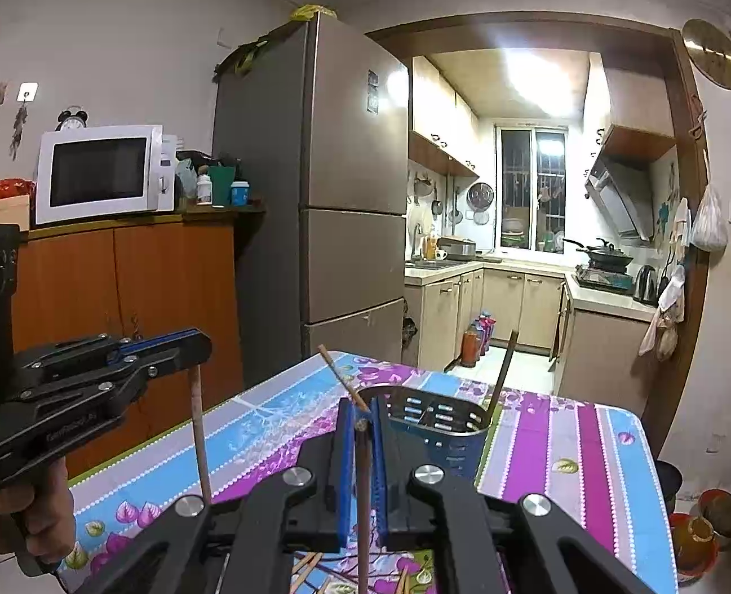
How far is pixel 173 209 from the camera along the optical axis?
2.924ft

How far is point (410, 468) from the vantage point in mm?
81

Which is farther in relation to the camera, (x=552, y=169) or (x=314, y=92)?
(x=552, y=169)

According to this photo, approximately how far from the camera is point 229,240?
3.414ft

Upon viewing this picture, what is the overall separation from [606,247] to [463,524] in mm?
2650

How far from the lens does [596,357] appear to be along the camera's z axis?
1.386 metres

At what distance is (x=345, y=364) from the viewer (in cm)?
80.0

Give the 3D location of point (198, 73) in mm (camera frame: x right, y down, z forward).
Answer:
(-699, -969, 1119)

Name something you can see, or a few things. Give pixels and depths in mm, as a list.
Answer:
- fridge (339, 196): 1057 mm

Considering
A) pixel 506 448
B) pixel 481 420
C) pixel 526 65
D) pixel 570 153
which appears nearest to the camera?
pixel 481 420

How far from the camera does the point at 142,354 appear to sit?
0.151 m

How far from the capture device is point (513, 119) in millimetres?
3049

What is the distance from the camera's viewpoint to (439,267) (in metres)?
2.393

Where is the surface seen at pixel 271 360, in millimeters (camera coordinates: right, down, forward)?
(-328, 221, 1168)

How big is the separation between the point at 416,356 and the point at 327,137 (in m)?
1.319

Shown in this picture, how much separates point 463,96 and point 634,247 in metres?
1.938

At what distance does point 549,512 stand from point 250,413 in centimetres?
59.0

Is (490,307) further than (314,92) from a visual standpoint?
Yes
